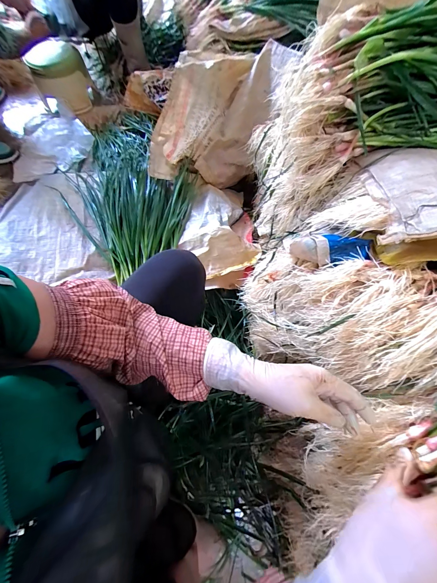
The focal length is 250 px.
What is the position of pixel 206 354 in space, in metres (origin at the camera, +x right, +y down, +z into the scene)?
(-0.015, 0.080, 0.319)

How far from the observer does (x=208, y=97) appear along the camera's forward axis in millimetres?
812

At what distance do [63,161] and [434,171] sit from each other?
47.35 inches

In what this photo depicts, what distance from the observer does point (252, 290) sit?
633 mm

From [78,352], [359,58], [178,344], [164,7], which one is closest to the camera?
[78,352]

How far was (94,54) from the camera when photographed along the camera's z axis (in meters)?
1.224

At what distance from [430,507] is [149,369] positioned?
32.1 centimetres

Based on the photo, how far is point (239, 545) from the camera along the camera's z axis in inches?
23.90

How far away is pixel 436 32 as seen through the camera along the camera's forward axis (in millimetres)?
405

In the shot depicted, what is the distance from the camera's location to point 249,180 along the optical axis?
1007 millimetres

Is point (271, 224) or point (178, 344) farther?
point (271, 224)

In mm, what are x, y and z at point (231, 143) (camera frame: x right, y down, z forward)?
(45, -509, 876)

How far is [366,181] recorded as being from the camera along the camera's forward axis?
1.491 ft

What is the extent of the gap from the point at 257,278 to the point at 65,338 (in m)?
0.446

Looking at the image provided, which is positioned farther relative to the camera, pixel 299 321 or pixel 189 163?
pixel 189 163

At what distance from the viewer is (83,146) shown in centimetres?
102.4

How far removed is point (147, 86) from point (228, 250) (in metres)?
0.782

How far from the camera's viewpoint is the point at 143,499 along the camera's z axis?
1.210 feet

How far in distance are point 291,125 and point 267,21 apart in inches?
31.38

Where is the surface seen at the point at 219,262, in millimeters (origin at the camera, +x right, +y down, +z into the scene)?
(3, -85, 745)

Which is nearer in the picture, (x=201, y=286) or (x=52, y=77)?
(x=201, y=286)

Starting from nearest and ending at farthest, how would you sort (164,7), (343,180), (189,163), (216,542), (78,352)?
(78,352), (343,180), (216,542), (189,163), (164,7)
